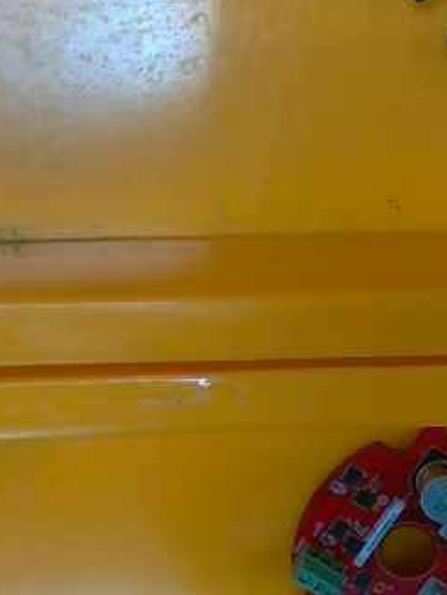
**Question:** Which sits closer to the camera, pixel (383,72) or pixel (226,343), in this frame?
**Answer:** pixel (226,343)

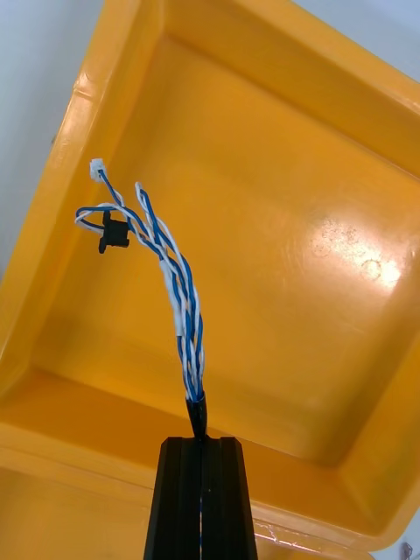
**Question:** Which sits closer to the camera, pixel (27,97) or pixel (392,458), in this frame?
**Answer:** pixel (27,97)

